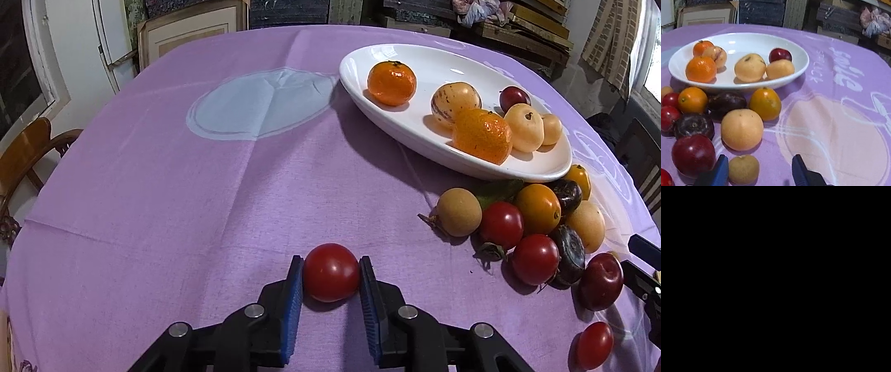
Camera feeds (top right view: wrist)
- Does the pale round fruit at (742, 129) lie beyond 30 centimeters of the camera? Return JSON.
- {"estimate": false}
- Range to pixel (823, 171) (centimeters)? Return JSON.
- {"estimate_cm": 14.5}
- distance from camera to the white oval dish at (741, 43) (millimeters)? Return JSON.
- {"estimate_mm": 382}
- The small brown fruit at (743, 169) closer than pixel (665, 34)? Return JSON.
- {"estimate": true}
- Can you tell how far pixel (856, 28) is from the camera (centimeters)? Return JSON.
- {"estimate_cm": 112.0}
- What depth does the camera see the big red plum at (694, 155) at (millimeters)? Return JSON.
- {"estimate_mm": 109}
